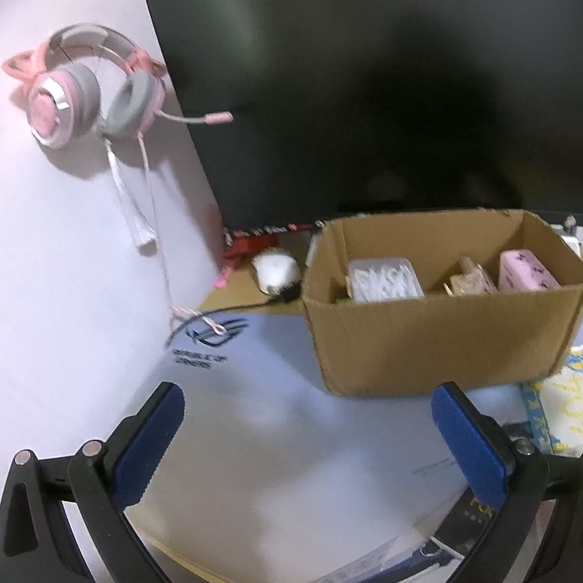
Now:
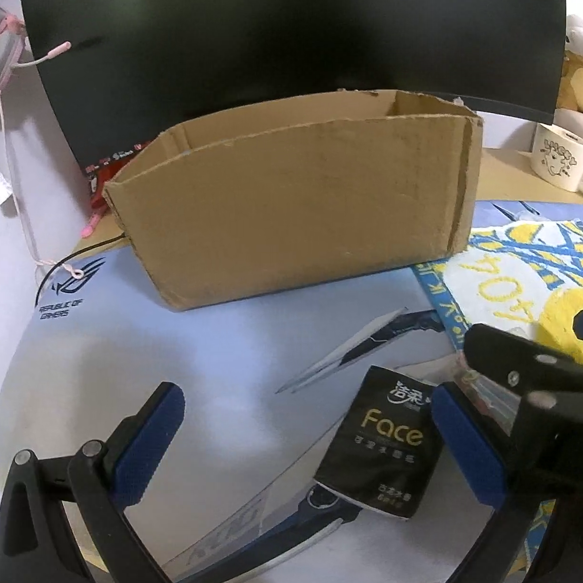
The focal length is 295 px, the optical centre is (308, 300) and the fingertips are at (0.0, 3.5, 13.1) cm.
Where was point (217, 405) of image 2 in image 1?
[364, 477]
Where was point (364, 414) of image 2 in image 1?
[472, 497]
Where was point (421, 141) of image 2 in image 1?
[550, 307]
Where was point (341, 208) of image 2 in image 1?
[485, 350]
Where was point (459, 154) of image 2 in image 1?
[572, 315]
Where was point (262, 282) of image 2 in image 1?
[411, 389]
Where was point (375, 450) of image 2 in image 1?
[475, 521]
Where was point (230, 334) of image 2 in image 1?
[380, 424]
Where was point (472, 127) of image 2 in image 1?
out of view
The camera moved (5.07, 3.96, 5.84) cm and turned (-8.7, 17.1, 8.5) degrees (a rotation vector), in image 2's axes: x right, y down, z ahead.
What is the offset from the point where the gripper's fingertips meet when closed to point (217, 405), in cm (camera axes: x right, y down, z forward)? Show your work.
Match in image 1: (364, 477)
Lens distortion: too large to triangulate
Depth ~ 15.2 cm
Right of the camera ~ -5.1 cm
Down from the camera ~ 5.9 cm
Offset = (right, down, depth) - fingertips = (-5.1, 5.9, 15.2) - (0.0, 3.5, 13.1) = (-5.1, 2.4, 2.1) cm
Would closing now pinch that exact spot? no
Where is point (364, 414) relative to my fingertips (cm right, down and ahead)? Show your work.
Match in image 1: (472, 497)
Lens distortion: too large to triangulate
Depth ~ 12.4 cm
Right of the camera ~ 2.5 cm
Down from the camera ~ 5.2 cm
Offset = (right, down, depth) - fingertips = (2.5, 5.2, 12.4) - (0.0, 3.5, 13.1) = (2.5, 1.7, -0.7) cm
Would closing now pinch that exact spot? maybe
